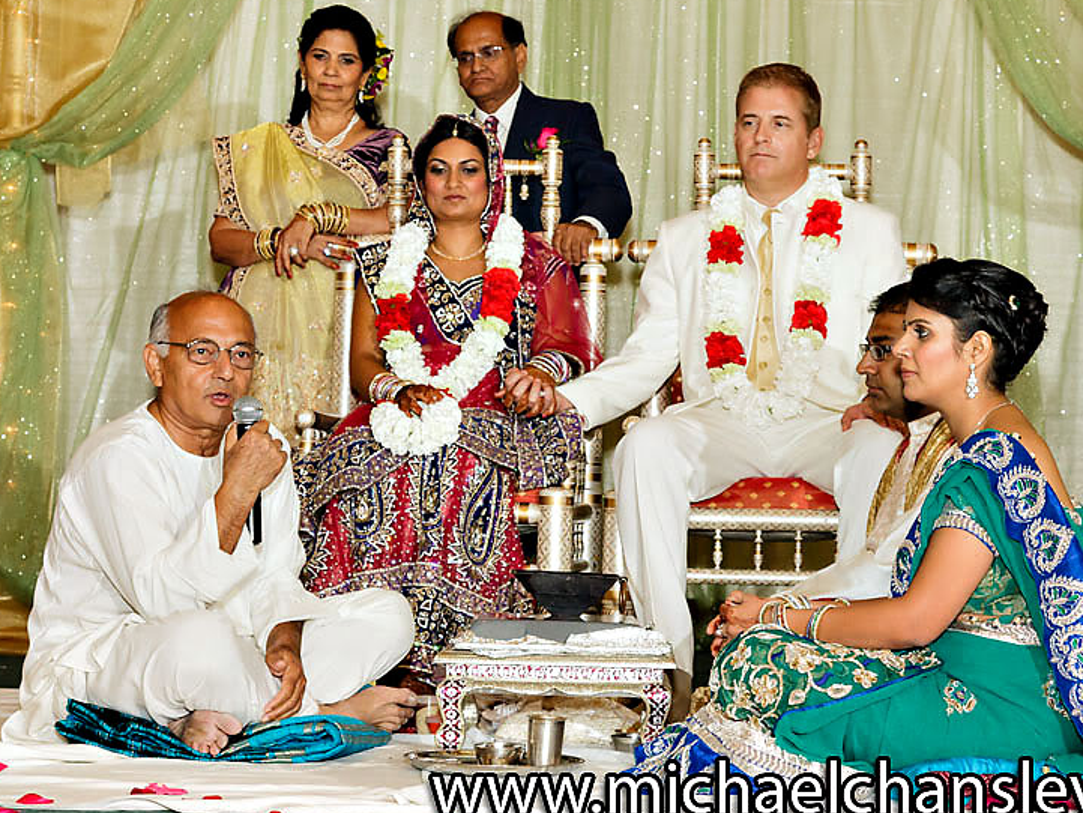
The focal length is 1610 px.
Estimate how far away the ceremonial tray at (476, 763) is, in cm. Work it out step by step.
Opposite edges: (407, 760), (582, 765)
Actual size: about 35.7 cm
Size in pixels = sqrt((582 - 407)^2 + (765 - 760)^2) = 175 px
Distance from the camera = focal length * actual size / size in pixels = 1610 * 35.7 / 175 = 328.4 cm
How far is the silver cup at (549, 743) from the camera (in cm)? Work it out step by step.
Opposite edges: (546, 713), (546, 767)
Actual size: about 11.1 cm
Size in pixels = 767 - 713 = 54 px
Distance from the camera = focal length * actual size / size in pixels = 1610 * 11.1 / 54 = 330.9 cm
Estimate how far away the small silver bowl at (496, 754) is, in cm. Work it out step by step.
Opposite edges: (474, 753), (525, 753)
Actual size: about 10.6 cm
Size in pixels = 525 - 474 = 51 px
Distance from the camera = focal length * actual size / size in pixels = 1610 * 10.6 / 51 = 334.6 cm
